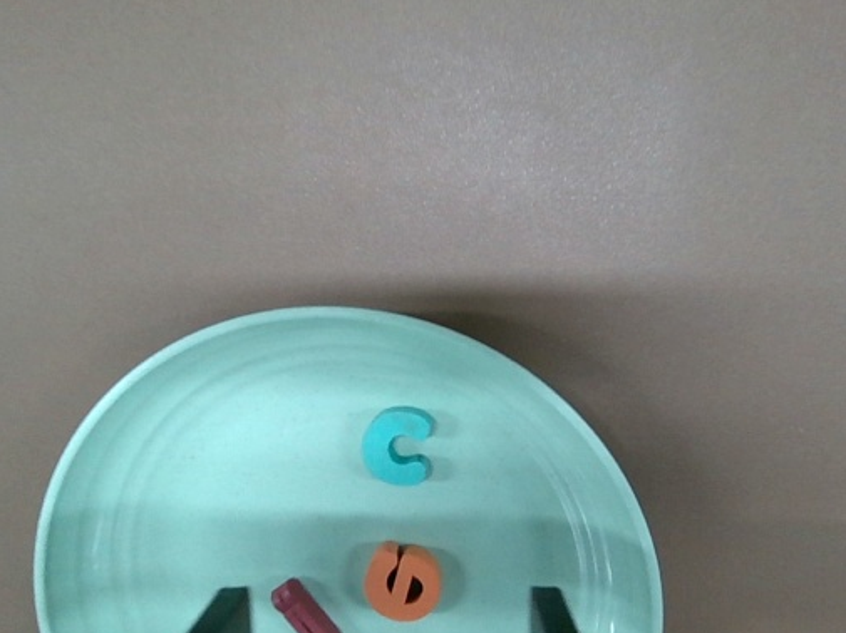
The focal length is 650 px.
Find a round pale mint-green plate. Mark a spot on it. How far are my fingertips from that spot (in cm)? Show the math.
Where the fingertips would meet: pixel (390, 614), depth ≈ 16.4 cm
Round pale mint-green plate: pixel (215, 474), depth ≈ 21.6 cm
Forward = object depth − fingertip depth = 21.6 − 16.4 = 5.2 cm
Right of the fingertips ≈ -6.2 cm
Down from the fingertips ≈ -2.7 cm
Total distance = √(forward² + right² + down²) = √(5.2² + (-6.2)² + (-2.7)²) = 8.5 cm
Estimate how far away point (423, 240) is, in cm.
20.2
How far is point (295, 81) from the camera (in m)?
0.20
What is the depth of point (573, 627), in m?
0.13
